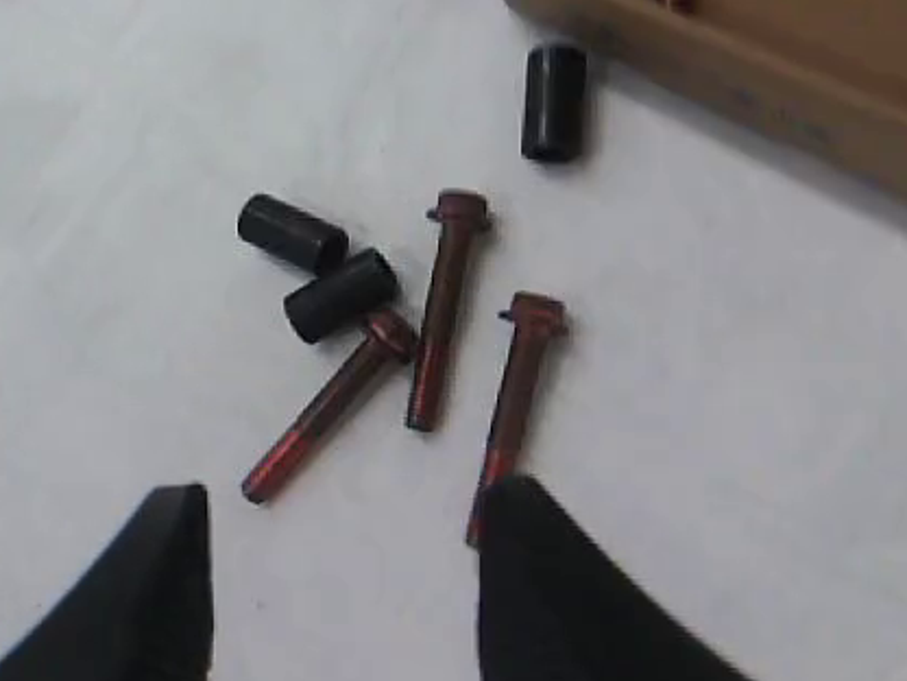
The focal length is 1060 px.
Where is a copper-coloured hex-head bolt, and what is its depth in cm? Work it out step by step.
Position in the image: (391, 341)
Edge pixels: (264, 503), (403, 319)
Size in pixels = √((403 - 264)² + (503 - 319)²) = 231 px
True size ≈ 7.5 cm
Distance = focal length · true size / size in pixels = 1060 · 7.5 / 231 = 34.4 cm
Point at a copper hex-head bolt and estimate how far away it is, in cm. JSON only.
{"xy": [541, 317], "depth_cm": 30.3}
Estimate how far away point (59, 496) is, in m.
0.36
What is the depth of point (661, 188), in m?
0.32
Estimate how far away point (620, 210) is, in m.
0.32
